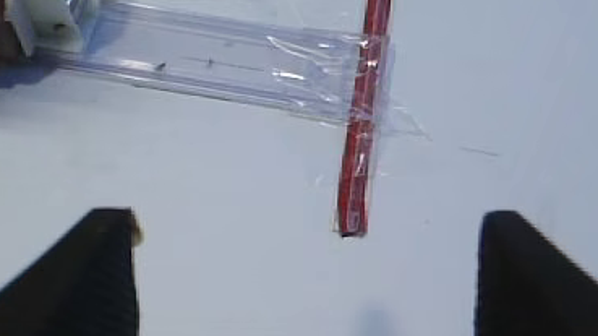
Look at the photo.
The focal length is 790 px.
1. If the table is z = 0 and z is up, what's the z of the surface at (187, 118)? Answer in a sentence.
Measured up from the table, the surface at (187, 118) is at 0.0 centimeters.
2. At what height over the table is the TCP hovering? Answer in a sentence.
To bring its tips level with the table, the hand must descend 16.2 centimeters.
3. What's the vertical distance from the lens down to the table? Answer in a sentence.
The camera is 28.0 centimeters above the table.
